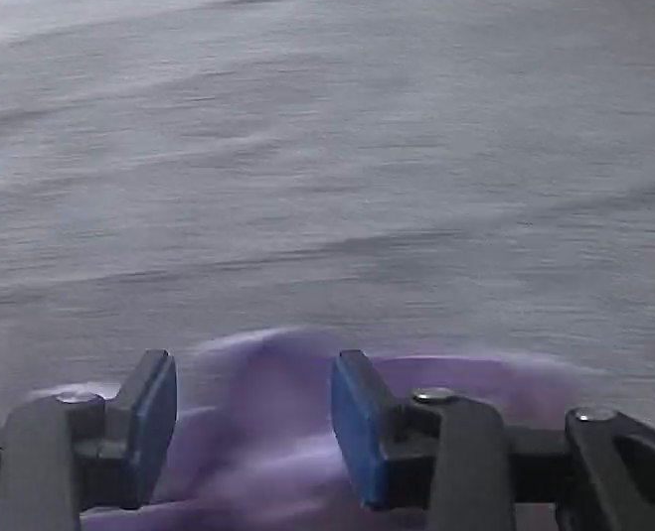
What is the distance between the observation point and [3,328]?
0.243m

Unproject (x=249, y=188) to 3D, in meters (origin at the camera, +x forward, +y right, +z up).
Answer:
(0.283, -0.030, 0.030)

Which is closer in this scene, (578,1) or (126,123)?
(126,123)

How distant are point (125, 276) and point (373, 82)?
0.141 m

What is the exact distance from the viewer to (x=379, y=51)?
0.338m

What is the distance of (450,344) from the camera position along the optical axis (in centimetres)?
23.2

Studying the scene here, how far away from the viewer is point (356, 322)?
0.240m

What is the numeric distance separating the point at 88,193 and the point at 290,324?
0.352 ft

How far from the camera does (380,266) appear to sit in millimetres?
254

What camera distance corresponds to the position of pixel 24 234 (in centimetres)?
27.3

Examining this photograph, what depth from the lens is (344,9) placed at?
36.3cm

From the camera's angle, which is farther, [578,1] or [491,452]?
[578,1]

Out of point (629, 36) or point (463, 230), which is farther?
point (629, 36)

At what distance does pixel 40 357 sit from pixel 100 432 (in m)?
0.159

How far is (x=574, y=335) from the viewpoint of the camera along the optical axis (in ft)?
0.755

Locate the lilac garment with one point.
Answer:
(263, 468)

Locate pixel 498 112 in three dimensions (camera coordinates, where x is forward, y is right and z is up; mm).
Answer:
(303, 73, 63)

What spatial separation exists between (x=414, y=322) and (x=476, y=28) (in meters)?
0.176
